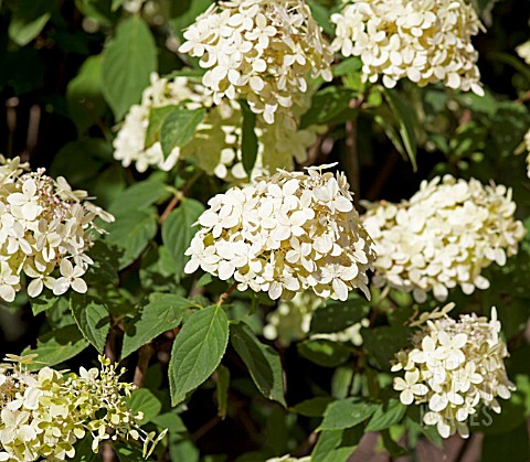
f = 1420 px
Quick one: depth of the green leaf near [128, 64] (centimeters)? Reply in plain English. Measured from the camera, the green leaf near [128, 64] is 122 cm away.
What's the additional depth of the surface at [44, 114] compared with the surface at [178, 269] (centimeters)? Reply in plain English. Taking the surface at [178, 269] as the reference, the surface at [44, 114] is farther away by 28 cm.
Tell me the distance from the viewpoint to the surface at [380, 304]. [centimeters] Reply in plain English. Measured from the camera, the surface at [380, 304] is 111 cm away.
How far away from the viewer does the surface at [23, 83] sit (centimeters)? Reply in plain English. In camera coordinates, the surface at [23, 83] has a depth of 123 cm.
